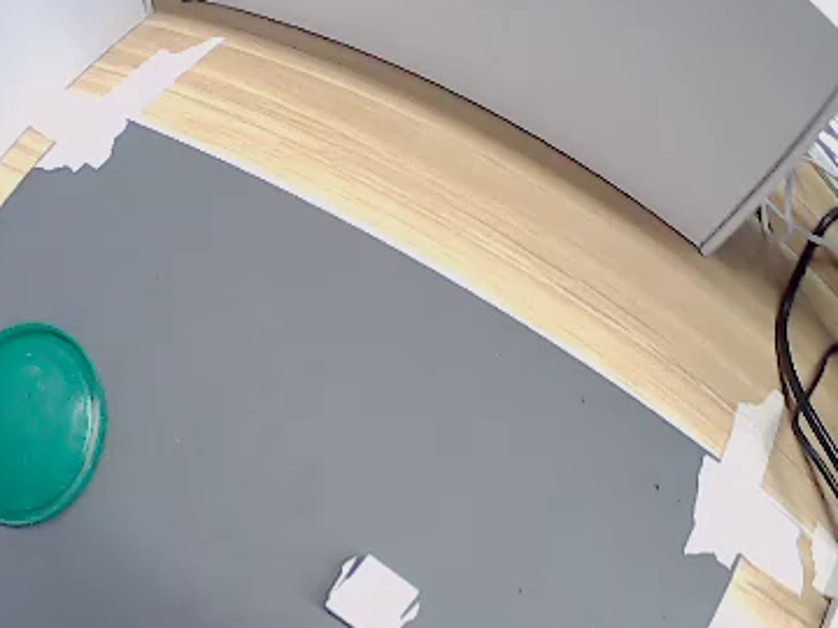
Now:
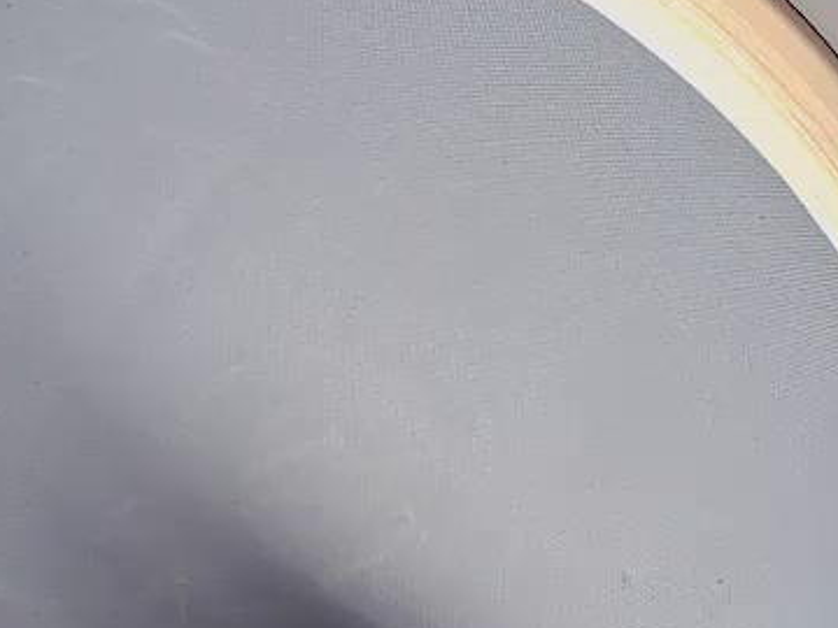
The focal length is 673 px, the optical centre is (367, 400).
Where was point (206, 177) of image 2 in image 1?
[294, 386]
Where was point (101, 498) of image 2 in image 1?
[270, 501]
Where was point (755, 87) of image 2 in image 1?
[536, 282]
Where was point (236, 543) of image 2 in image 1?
[321, 510]
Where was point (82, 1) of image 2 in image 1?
[209, 287]
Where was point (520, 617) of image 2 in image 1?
[423, 528]
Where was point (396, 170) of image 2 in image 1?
[362, 378]
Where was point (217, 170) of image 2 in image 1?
[298, 383]
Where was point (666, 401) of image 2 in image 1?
[471, 447]
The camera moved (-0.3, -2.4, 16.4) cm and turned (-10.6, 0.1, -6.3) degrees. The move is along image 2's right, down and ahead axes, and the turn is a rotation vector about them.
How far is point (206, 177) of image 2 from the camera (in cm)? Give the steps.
In image 1: (294, 386)
Lens distortion: too large to triangulate
Depth ~ 8.3 cm
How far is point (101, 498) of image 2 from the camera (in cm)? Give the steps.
In image 1: (270, 501)
Lens distortion: too large to triangulate
Depth ~ 7.8 cm
